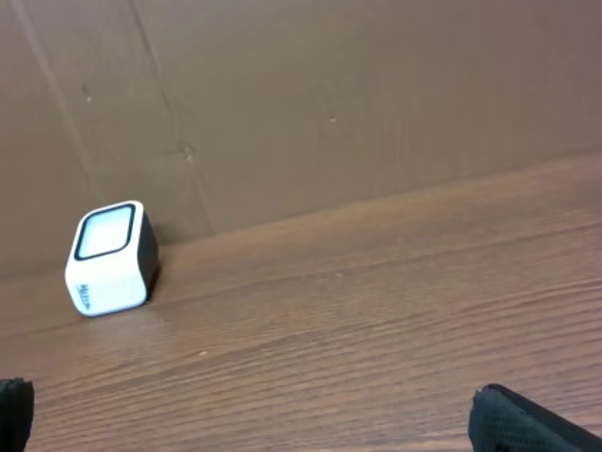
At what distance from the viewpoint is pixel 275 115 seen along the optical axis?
0.592m

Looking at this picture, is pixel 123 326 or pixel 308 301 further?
pixel 123 326

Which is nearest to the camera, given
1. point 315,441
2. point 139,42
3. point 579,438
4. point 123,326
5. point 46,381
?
point 579,438

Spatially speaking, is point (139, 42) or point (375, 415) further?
point (139, 42)

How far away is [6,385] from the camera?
0.271ft

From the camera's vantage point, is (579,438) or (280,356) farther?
(280,356)

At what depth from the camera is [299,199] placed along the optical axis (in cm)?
64.0

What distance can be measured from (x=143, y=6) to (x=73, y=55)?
0.111 meters

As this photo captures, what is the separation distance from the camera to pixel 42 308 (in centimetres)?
57.7

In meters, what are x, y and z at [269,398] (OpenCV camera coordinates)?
(-0.025, 0.132, 0.353)

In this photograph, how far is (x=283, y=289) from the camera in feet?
1.599

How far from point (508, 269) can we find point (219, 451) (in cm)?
29.4

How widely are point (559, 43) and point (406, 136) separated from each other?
190mm

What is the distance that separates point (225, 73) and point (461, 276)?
1.179ft

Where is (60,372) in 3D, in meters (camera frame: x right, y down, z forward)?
(-0.242, 0.148, 0.439)

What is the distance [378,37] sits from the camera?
0.555 m

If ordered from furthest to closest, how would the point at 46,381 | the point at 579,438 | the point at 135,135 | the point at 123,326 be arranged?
1. the point at 135,135
2. the point at 123,326
3. the point at 46,381
4. the point at 579,438

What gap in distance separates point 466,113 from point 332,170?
0.176 m

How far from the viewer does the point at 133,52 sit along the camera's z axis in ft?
1.833

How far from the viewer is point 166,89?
57.7cm

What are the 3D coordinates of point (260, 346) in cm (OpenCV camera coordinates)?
(-3.7, 10.8, 41.2)

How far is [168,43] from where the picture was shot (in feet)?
1.821

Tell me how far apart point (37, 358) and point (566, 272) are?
0.521 m
